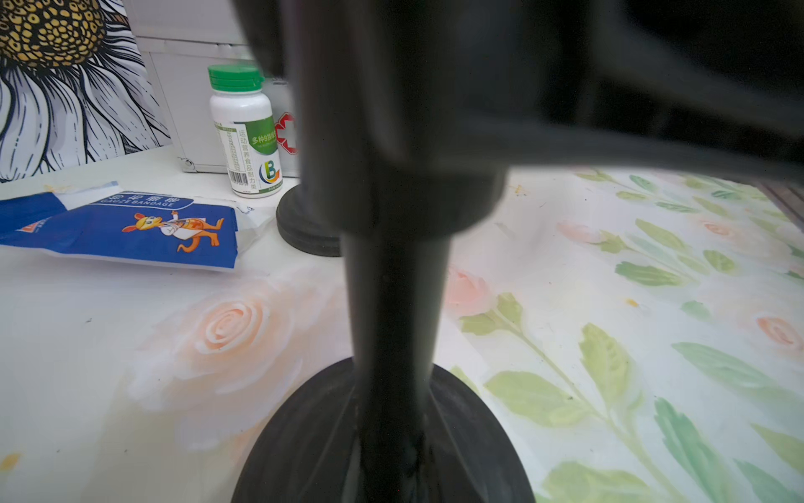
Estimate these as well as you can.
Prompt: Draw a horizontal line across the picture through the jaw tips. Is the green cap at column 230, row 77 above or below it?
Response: Above.

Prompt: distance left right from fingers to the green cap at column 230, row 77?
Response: Left by 13.9cm.

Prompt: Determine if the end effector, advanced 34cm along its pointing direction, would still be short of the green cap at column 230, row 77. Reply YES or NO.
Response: NO.

